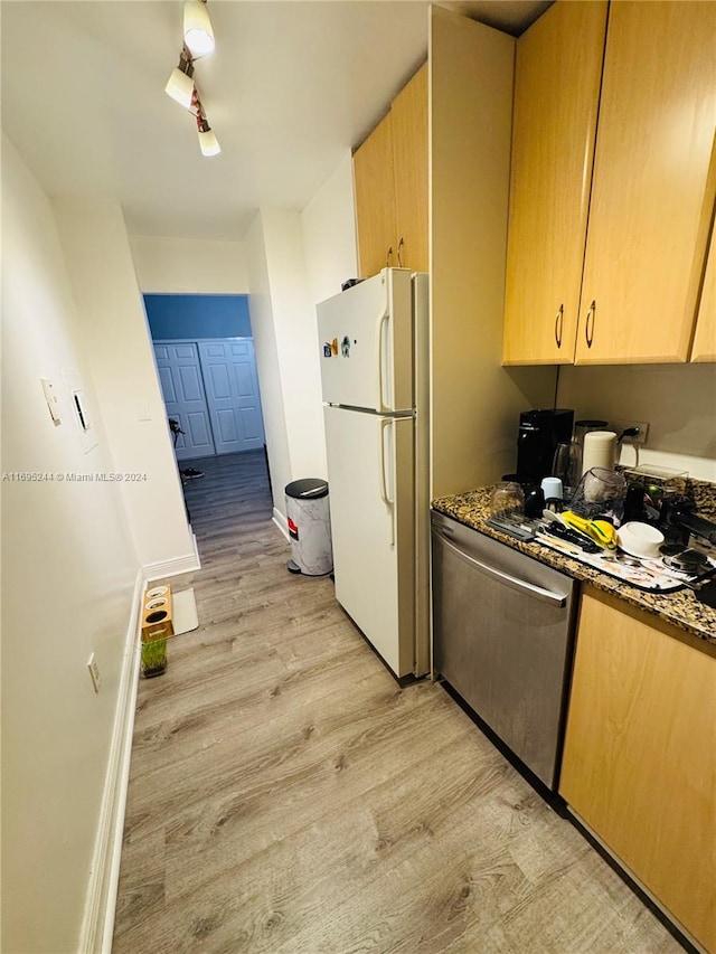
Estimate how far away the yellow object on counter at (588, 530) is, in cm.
110.6
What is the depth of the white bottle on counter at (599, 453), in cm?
135.8
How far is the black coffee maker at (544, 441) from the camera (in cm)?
153.3
